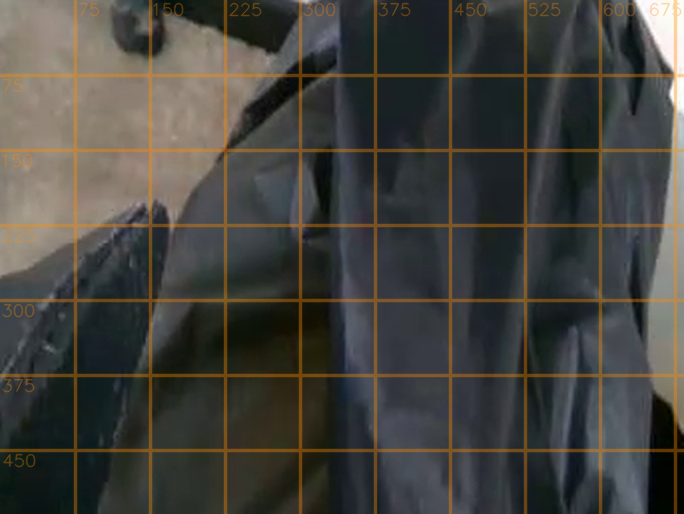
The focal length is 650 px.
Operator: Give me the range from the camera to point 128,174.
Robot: Depth: 0.521m.
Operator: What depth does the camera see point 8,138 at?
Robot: The depth is 0.530m.
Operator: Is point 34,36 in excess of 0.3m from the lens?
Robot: yes
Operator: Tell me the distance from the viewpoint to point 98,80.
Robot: I'd say 0.553m.
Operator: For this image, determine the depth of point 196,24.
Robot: About 0.574m from the camera.
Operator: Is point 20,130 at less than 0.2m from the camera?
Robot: no
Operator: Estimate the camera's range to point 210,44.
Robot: It's about 0.569m away.
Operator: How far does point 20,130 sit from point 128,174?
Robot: About 0.096m, straight-line.
